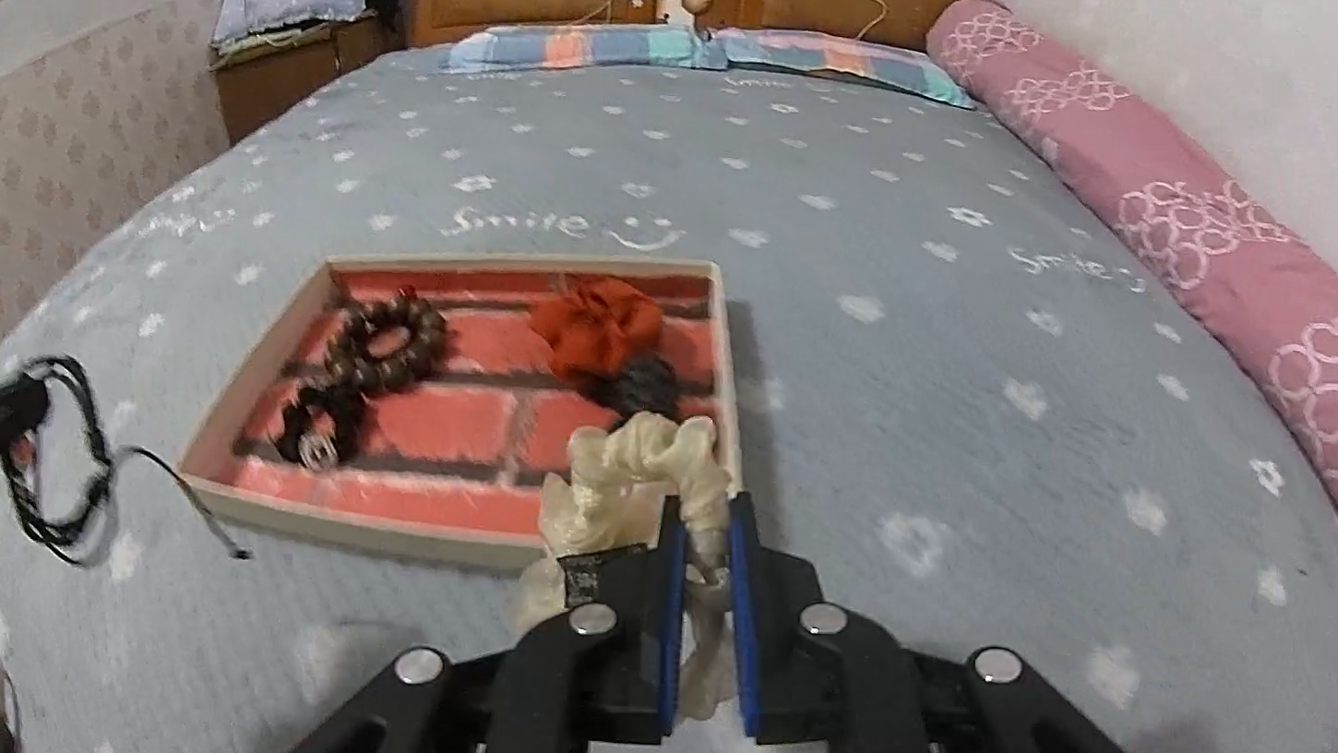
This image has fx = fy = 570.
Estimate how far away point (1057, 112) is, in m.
0.859
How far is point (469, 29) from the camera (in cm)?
141.5
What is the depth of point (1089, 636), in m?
0.227
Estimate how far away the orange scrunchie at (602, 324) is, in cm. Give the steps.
Real size ≈ 6.6 cm
Edges: (553, 354), (651, 300)
Size in pixels = sqrt((651 - 553)^2 + (354 - 300)^2) = 112 px
Distance = focal length * real size / size in pixels = 570 * 6.6 / 112 = 33.6 cm
